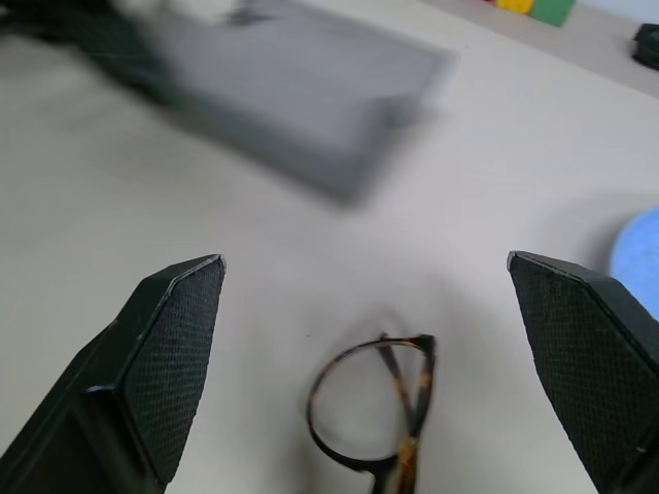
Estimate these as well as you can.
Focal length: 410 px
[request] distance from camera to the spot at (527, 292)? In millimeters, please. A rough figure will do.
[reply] 92
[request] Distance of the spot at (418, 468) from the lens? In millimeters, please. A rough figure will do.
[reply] 144
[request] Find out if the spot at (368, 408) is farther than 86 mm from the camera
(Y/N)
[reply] Y
